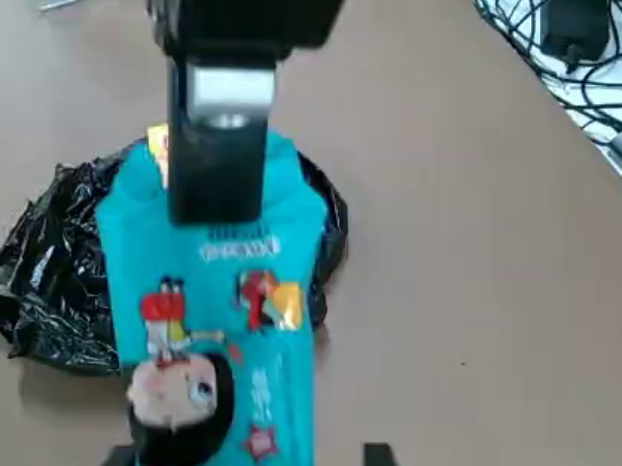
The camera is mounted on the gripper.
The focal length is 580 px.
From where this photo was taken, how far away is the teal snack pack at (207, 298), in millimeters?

146

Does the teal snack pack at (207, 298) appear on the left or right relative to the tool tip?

left

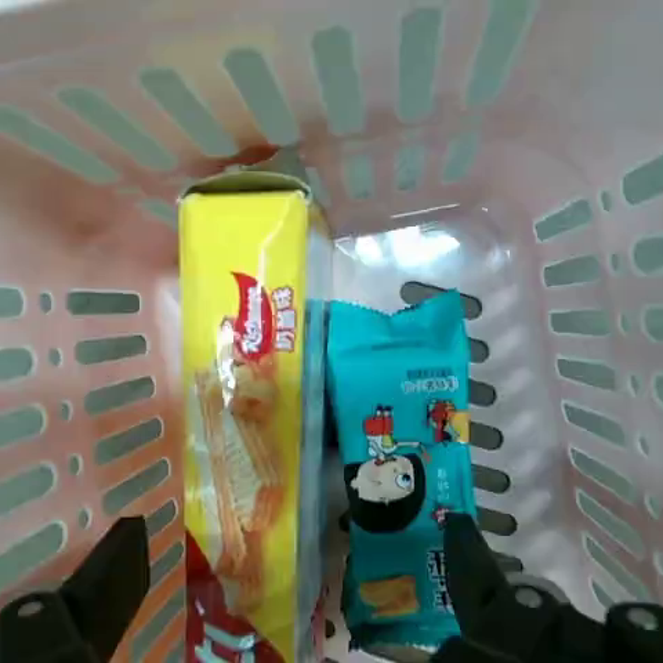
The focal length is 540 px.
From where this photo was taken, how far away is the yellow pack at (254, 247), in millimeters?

131

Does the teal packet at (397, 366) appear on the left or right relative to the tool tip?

right

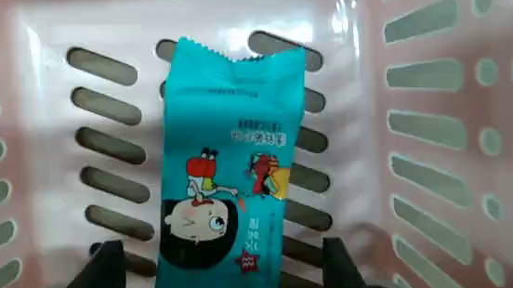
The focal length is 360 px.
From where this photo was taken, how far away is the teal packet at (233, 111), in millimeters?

128

